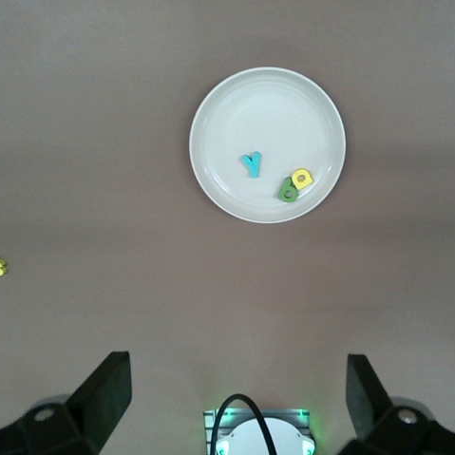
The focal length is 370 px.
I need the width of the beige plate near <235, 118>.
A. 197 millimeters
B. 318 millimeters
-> A
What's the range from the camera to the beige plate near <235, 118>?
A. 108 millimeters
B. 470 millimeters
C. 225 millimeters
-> B
